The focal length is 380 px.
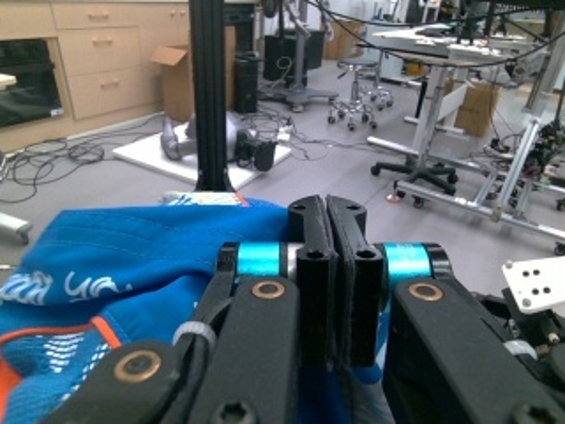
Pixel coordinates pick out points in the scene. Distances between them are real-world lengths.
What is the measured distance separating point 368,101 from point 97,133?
7.374 ft

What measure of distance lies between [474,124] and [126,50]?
2674 mm

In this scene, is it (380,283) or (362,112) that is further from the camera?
(362,112)

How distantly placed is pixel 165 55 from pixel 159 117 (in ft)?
1.580

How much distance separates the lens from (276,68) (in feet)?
11.888

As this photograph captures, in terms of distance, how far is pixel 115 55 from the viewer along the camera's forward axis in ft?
8.505

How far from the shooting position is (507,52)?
1.431 meters

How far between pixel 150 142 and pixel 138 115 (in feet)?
1.928

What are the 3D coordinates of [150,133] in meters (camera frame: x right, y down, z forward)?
(-0.912, -0.546, 2.650)

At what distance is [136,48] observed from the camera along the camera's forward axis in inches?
106.55

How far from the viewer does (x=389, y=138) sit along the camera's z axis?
2.879m

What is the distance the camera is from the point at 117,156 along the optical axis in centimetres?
226.5

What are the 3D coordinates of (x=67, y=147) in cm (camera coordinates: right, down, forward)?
(-133.5, -40.2, 237.2)

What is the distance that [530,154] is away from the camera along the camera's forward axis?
2.090 m

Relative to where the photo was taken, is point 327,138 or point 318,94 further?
point 318,94

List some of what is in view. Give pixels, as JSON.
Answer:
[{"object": "blue cap", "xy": [89, 257]}]

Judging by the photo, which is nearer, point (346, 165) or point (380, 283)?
point (380, 283)

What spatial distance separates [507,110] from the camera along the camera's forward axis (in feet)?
10.363
